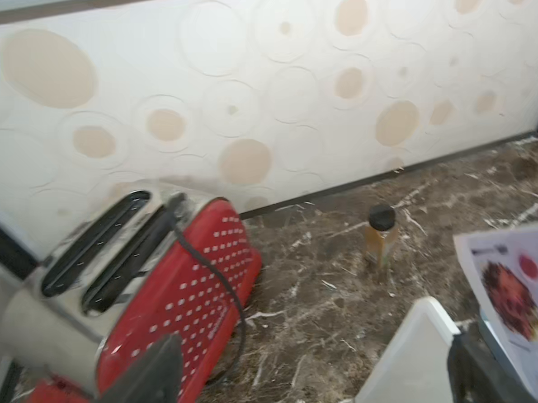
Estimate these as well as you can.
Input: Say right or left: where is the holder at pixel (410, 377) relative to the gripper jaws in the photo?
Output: right
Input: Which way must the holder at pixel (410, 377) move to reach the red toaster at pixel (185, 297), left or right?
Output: left
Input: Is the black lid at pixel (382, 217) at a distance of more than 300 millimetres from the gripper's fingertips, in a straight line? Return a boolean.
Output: true
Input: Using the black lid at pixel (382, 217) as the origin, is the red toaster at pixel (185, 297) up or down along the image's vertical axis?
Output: down
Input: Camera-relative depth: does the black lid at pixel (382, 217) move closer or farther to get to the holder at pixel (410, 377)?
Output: closer
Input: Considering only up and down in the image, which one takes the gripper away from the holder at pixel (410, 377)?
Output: up
